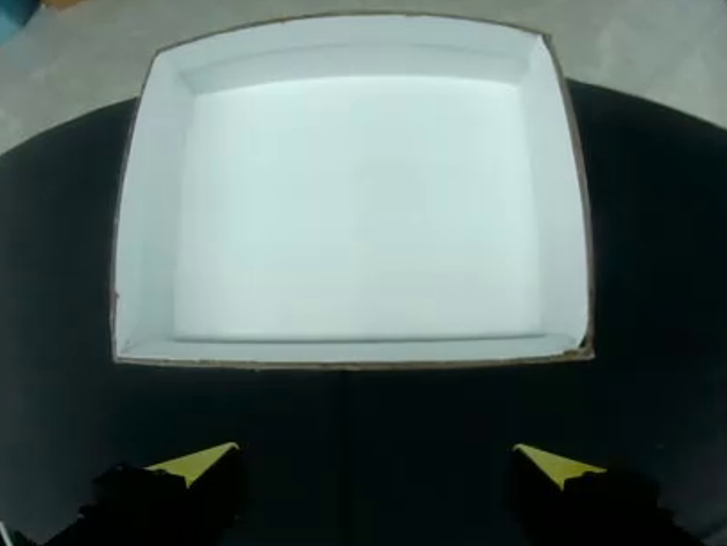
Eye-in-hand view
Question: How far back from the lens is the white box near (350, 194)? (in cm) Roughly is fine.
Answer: 36

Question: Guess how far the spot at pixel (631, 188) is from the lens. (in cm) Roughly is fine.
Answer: 35

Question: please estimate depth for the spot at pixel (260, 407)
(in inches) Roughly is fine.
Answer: 14

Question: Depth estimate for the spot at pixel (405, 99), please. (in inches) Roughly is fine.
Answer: 14

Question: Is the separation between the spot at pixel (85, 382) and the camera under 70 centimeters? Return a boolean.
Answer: true

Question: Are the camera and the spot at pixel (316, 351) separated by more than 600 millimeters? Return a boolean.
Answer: false

